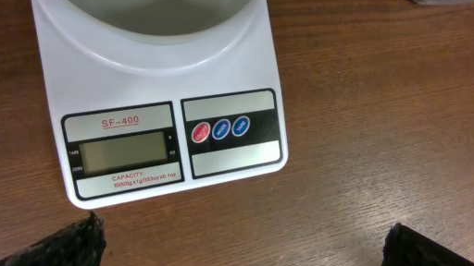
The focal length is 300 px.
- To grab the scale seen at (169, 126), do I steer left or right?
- From what I can see, left.
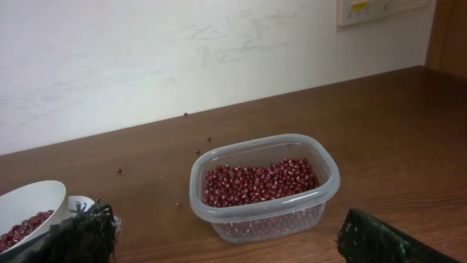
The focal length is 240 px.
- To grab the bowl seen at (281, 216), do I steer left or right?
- From what I can see, right.
